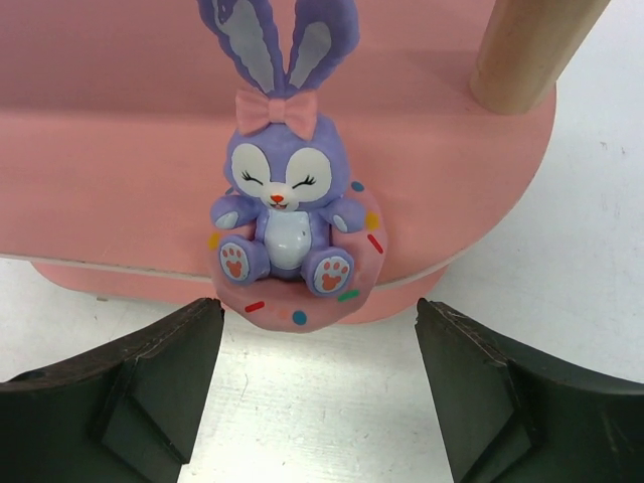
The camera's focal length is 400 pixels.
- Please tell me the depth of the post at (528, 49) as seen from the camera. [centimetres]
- 11.9 centimetres
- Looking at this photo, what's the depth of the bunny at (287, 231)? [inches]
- 4.5 inches
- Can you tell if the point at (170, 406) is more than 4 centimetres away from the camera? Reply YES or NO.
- YES
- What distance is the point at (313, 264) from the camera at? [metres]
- 0.112 metres
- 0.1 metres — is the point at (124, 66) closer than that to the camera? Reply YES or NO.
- NO
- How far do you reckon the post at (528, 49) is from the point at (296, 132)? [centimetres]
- 7.7 centimetres
